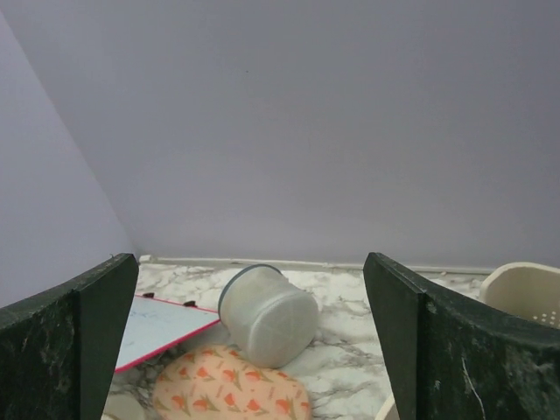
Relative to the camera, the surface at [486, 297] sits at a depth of 538 mm.
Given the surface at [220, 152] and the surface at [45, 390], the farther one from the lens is the surface at [220, 152].
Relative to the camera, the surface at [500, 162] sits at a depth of 705 mm.
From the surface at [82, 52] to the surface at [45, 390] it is 941 mm.
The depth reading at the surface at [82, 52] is 839 mm.
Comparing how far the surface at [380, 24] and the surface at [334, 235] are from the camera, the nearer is the surface at [380, 24].
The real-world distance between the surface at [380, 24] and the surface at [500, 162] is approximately 331 mm.
